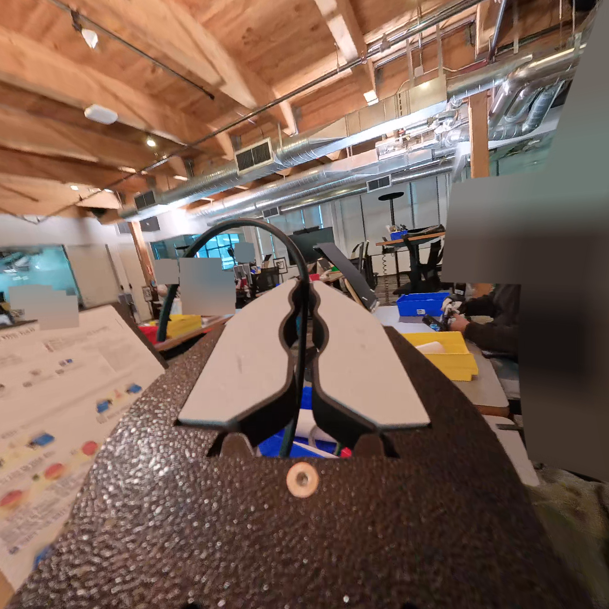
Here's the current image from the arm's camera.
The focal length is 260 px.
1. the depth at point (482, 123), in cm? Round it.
317 cm
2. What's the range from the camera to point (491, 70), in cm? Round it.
266 cm
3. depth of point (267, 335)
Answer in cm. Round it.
9 cm
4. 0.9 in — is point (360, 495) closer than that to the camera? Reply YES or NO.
NO
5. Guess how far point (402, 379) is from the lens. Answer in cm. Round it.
7 cm
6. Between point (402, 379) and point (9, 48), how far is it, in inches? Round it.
155 in
